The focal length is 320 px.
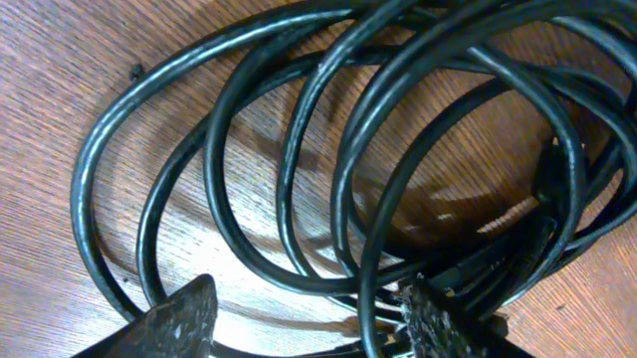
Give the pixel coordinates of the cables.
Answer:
[328,149]

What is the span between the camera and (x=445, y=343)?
7.4 centimetres

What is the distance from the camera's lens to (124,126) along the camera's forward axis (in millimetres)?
98

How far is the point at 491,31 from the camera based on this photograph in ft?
0.264

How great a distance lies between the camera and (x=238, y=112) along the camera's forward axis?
0.103m

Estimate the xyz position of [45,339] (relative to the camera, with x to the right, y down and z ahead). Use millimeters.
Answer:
(-118, 69, 138)

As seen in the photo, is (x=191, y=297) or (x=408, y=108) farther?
(x=408, y=108)

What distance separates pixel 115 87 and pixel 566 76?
0.142m

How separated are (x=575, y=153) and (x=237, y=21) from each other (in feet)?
0.371

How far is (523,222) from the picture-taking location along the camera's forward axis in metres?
0.139

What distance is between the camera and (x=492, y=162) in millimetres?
135

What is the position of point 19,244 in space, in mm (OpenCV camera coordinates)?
(-105, 23, 112)

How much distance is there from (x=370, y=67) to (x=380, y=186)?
0.048m

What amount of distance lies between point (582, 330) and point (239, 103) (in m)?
0.299

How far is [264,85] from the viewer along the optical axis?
0.095 metres

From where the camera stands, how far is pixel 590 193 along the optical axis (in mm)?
130

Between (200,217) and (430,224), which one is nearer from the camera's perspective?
(200,217)

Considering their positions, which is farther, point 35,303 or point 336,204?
point 35,303
